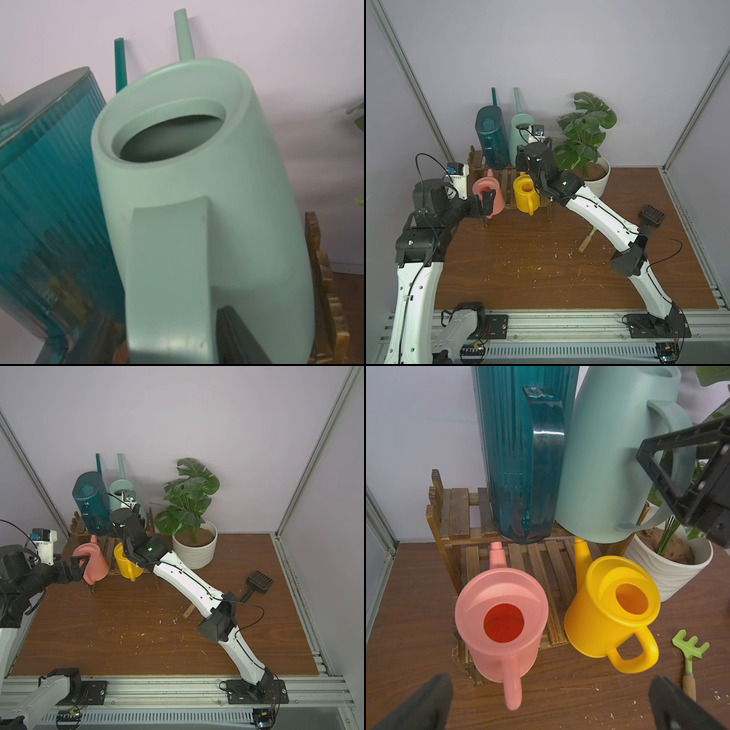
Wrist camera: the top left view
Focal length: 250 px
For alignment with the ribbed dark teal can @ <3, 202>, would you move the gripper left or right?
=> I'd say left.
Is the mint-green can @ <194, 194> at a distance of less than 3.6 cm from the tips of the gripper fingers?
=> No
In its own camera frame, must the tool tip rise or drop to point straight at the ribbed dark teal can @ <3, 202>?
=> Up, toward the ribbed dark teal can @ <3, 202>.
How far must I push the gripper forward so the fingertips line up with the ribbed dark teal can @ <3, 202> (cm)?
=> About 5.4 cm along the axis.
